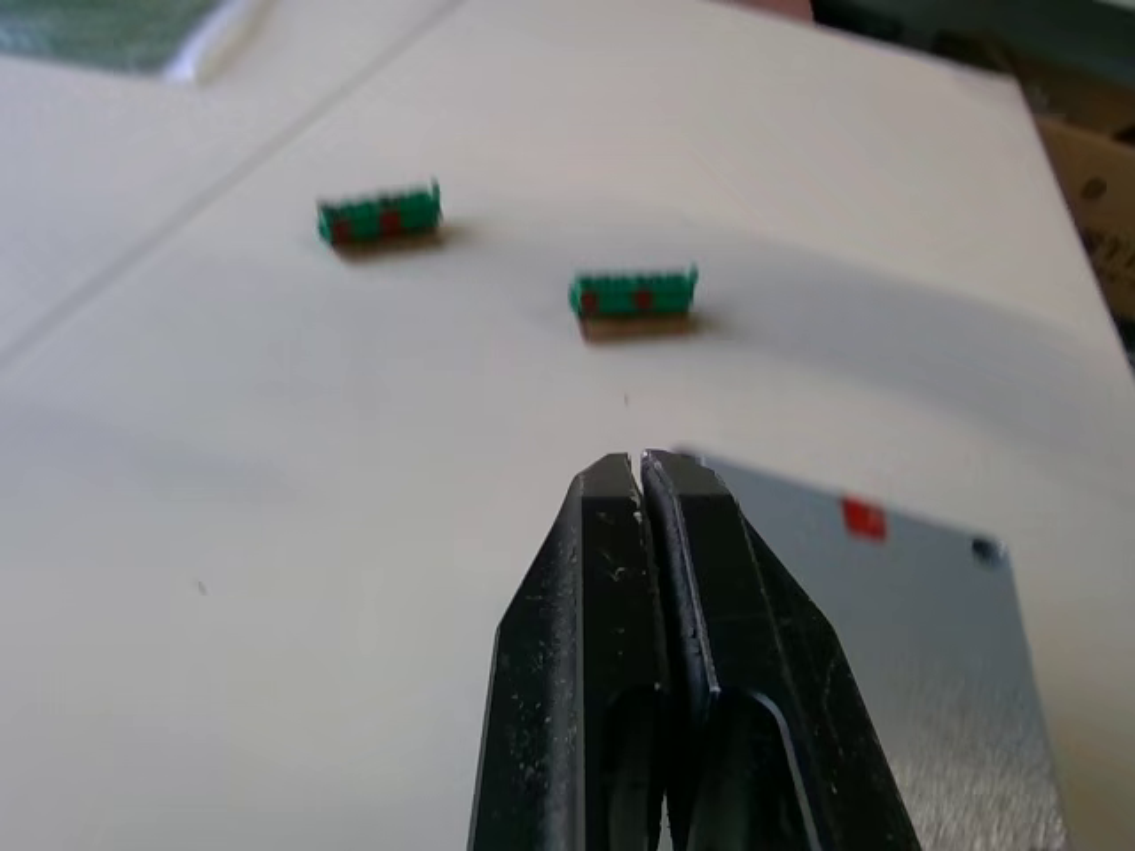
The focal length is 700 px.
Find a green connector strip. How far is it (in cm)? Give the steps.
Position in the image: (600, 293)
Endpoints: (569, 297), (692, 290)
Apparent span = √((692 − 569)² + (297 − 290)²) = 123 px
Physical span ≈ 4.6 cm
Distance = focal length × physical span / apparent span = 700 × 4.6 / 123 = 26.2 cm
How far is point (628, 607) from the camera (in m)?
0.06
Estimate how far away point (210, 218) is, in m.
0.27
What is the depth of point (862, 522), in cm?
14.9
